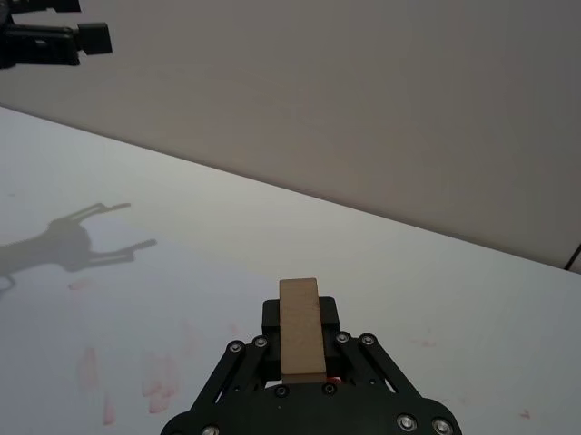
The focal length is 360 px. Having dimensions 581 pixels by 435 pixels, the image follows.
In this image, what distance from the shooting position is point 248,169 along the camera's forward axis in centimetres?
51.8

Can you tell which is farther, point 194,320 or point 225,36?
point 225,36

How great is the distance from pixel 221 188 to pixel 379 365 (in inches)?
15.40

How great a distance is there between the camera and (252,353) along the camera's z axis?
138 mm

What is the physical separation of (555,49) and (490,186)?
14.3cm

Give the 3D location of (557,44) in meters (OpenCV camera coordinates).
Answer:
(0.240, -0.157, 0.320)

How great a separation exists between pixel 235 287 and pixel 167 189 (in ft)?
0.663

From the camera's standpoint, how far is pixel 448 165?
0.409 metres

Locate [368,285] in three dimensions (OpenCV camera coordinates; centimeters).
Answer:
(7.6, 6.8, 35.7)

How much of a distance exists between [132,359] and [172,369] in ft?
0.109

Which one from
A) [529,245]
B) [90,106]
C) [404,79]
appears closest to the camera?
[404,79]

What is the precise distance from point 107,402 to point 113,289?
0.109 metres

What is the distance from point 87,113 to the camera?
59.4cm

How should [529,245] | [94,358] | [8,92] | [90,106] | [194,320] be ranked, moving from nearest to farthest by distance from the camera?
1. [94,358]
2. [194,320]
3. [529,245]
4. [90,106]
5. [8,92]

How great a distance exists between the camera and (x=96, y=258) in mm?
351

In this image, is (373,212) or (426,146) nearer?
(426,146)

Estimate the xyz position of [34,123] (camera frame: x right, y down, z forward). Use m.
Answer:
(-0.456, -0.166, 0.623)

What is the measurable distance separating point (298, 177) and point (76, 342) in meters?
0.319

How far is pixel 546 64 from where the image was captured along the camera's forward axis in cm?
32.9

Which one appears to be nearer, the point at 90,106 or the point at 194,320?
the point at 194,320

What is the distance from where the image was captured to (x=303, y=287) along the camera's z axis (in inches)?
6.28

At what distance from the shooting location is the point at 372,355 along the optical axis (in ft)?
0.440

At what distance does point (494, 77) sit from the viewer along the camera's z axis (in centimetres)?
35.0
